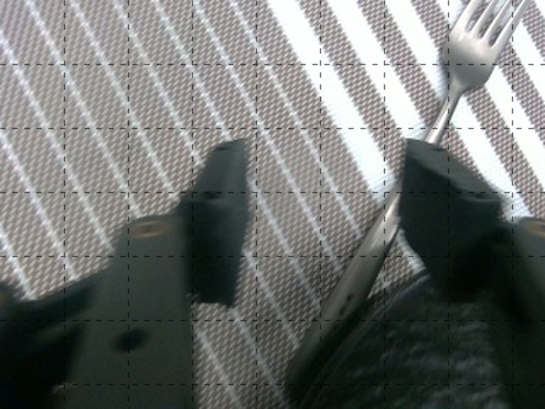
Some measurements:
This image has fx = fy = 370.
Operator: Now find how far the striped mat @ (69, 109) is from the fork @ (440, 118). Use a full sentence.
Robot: From the fork @ (440, 118) to the striped mat @ (69, 109) it is 13.3 centimetres.
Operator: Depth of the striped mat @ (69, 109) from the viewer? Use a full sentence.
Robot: The striped mat @ (69, 109) sits 12.5 centimetres from the camera.
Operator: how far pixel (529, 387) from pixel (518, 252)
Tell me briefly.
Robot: Straight-line distance, pixel (529, 387) to pixel (518, 252): 2.4 centimetres.
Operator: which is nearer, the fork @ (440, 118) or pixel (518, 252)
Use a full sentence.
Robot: Between pixel (518, 252) and the fork @ (440, 118), the nearer to the camera turns out to be pixel (518, 252).
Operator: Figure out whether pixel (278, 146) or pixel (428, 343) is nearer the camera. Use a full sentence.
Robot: Weighing pixel (428, 343) against pixel (278, 146) for camera distance, the nearer is pixel (428, 343).
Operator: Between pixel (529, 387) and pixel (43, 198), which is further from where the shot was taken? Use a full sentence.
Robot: From the camera's viewpoint, the farther of pixel (43, 198) and pixel (529, 387) is pixel (43, 198).
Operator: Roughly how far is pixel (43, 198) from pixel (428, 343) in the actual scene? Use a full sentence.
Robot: In the real scene, pixel (43, 198) and pixel (428, 343) are separated by 12.8 centimetres, point to point.
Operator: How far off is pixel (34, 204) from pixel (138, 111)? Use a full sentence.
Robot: Pixel (34, 204) lies at a distance from pixel (138, 111) of about 4.3 centimetres.
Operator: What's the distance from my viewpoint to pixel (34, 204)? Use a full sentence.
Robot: The distance between the lens and pixel (34, 204) is 12.0 centimetres.
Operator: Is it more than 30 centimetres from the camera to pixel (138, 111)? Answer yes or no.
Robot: No.
